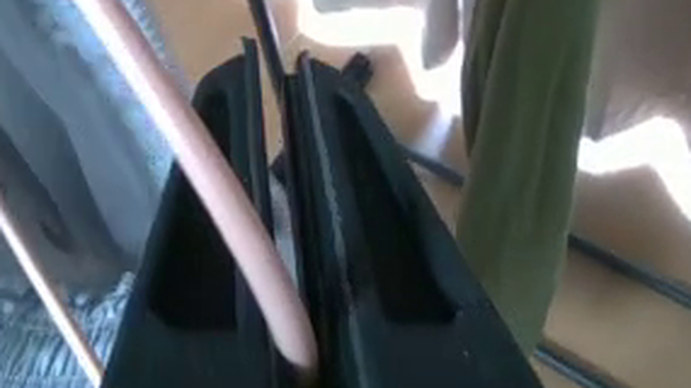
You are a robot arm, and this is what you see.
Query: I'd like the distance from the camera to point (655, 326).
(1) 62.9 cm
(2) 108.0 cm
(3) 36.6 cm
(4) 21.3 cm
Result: (2) 108.0 cm
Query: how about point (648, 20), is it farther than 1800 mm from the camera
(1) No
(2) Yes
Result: (1) No
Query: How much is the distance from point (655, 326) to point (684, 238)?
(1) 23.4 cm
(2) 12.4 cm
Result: (2) 12.4 cm
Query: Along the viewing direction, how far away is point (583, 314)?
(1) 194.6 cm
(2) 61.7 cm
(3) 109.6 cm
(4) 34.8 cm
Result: (3) 109.6 cm
